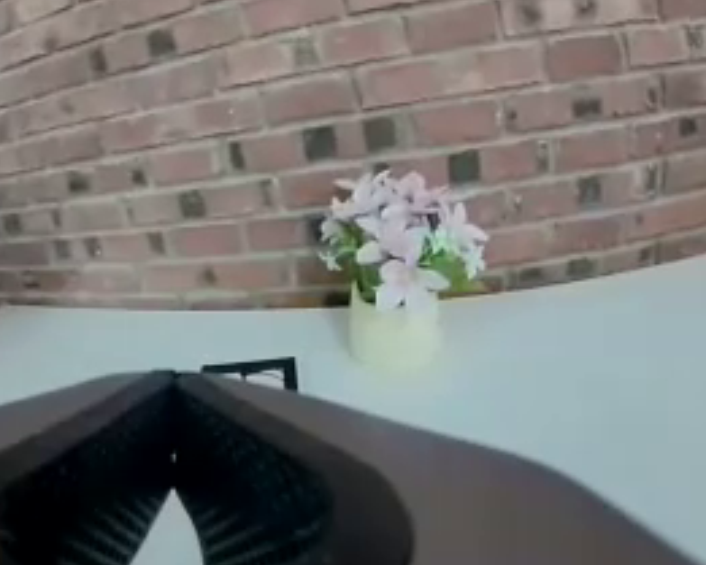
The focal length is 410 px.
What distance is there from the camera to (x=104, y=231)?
0.542 m

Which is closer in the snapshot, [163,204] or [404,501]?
[404,501]

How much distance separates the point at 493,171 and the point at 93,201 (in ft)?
1.849

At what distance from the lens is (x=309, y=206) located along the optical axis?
21.34 inches

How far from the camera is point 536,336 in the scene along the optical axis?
1.672ft

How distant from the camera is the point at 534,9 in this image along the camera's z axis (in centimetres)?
44.7

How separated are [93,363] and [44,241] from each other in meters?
0.250

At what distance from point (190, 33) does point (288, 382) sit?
0.432m

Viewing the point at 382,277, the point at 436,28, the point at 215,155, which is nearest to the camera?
the point at 382,277

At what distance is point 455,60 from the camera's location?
0.469 meters

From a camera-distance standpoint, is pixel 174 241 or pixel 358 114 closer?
pixel 358 114

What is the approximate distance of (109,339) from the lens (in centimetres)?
52.7

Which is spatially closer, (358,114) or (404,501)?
(404,501)

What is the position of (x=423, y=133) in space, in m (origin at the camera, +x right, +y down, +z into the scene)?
(0.093, -0.176, 0.508)

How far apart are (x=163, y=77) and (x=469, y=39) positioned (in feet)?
1.268

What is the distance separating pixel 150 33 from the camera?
0.409 meters

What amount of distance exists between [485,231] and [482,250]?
0.026 metres

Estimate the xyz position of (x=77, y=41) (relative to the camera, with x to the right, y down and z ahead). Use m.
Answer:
(-0.355, -0.325, 0.399)

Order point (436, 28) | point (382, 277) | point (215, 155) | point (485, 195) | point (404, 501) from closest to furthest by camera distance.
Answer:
point (404, 501) → point (382, 277) → point (436, 28) → point (215, 155) → point (485, 195)

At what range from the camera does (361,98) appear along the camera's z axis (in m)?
0.481

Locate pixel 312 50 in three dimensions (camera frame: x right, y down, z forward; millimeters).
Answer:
(-32, -273, 446)

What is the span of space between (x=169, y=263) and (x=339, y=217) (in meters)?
0.272

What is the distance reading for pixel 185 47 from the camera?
425 millimetres
